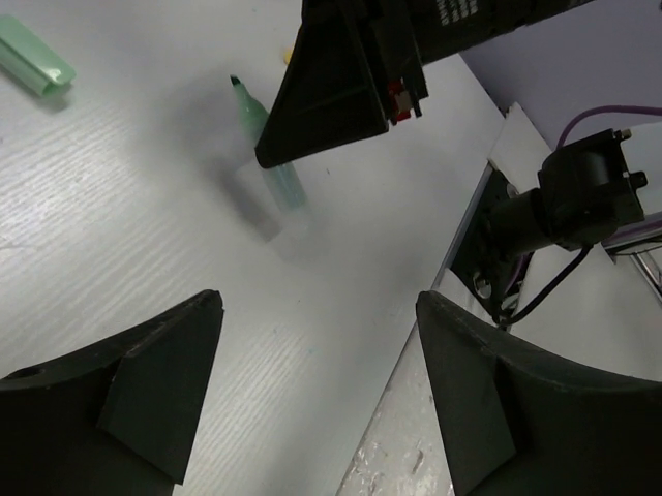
Q: how far to the pale-green marker @ column 281, row 180 from the fingertips
[a] 29mm [b] 170mm [c] 95mm [d] 53mm
A: [b]
Q: Give the along-axis distance from the fingertip plane to the green cap @ column 26, row 56.
[a] 231mm [b] 124mm [c] 36mm [d] 67mm
A: [b]
Q: What's the left-right separation from the fingertips to the green cap @ column 26, row 56?
[a] 149mm to the left [b] 149mm to the right
A: [a]
